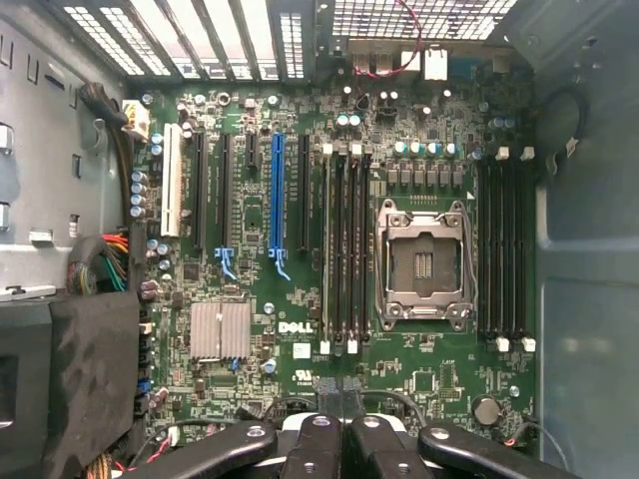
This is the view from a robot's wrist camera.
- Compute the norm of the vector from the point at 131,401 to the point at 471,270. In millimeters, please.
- 269mm
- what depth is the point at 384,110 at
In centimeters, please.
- 30.7cm
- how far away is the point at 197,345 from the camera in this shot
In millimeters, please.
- 298mm
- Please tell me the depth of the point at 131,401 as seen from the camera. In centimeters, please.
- 27.4cm
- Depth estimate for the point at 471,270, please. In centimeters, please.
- 30.7cm
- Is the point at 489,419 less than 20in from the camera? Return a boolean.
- true
